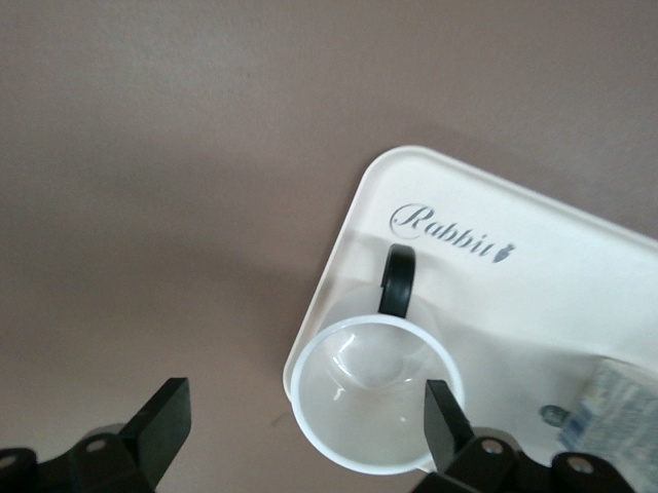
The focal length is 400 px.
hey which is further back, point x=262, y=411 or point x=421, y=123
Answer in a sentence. Point x=262, y=411, it's more distant.
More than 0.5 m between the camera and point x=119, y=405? No.
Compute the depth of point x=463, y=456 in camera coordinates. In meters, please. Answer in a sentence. Its depth is about 0.101 m.
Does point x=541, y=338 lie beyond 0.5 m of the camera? No.
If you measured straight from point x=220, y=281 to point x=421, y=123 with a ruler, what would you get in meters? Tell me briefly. About 0.191 m, straight-line.
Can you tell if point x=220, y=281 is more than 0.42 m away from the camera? No.
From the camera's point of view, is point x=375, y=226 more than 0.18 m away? Yes.
